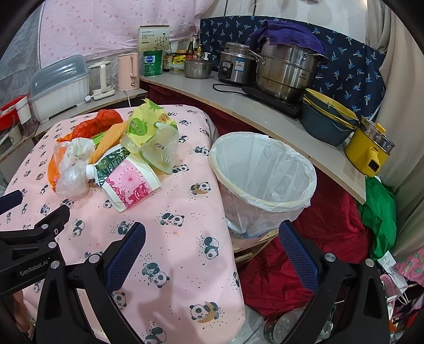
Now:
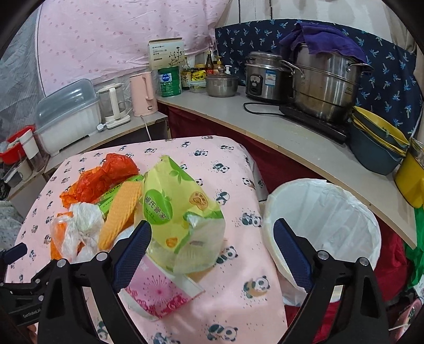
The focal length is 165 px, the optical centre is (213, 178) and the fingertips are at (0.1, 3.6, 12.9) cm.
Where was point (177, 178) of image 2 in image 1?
[153, 109]
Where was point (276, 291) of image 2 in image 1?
[216, 193]
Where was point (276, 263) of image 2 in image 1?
[217, 175]
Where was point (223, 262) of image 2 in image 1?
[178, 172]
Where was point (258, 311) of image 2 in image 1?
[201, 204]
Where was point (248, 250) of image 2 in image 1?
[196, 166]
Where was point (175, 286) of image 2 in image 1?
[141, 175]
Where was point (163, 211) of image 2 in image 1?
[141, 129]
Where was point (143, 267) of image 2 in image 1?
[122, 164]
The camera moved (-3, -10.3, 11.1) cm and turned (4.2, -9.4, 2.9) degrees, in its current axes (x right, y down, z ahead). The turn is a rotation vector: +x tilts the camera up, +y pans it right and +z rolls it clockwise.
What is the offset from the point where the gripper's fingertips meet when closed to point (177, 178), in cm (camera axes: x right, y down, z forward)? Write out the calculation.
In image 1: (153, 109)
Lens distortion: too large to triangulate
Depth by eye ~ 18.8 cm
Right of the camera = (x - centre x) * depth / focal length = (177 - 213) * 18.8 / 165 = -4.1 cm
Down from the camera = (y - centre y) * depth / focal length = (178 - 178) * 18.8 / 165 = 0.0 cm
From the fingertips = (right, down, depth) - fingertips = (-4.1, 0.0, 18.8) - (0.1, 3.6, 12.9) = (-4.2, -3.6, 5.9) cm
Between the fingers? no
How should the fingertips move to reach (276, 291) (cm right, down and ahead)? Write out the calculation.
In image 1: (216, 193)
Lens distortion: too large to triangulate
Depth by eye ~ 16.7 cm
Right of the camera ~ 8.4 cm
Down from the camera ~ 14.9 cm
From the fingertips = (right, down, depth) - fingertips = (8.4, 14.9, 16.7) - (0.1, 3.6, 12.9) = (8.3, 11.3, 3.8) cm
Between the fingers? no
